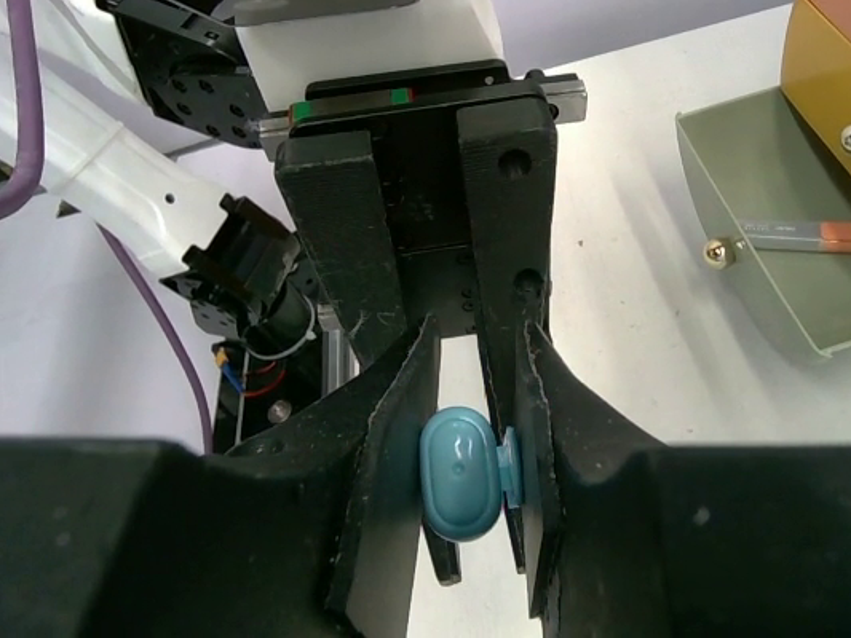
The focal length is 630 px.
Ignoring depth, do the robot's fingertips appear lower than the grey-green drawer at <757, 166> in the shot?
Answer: yes
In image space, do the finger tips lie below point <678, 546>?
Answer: no
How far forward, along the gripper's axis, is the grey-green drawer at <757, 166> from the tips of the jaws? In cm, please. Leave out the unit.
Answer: 29.3
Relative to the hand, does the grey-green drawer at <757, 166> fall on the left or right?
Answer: right
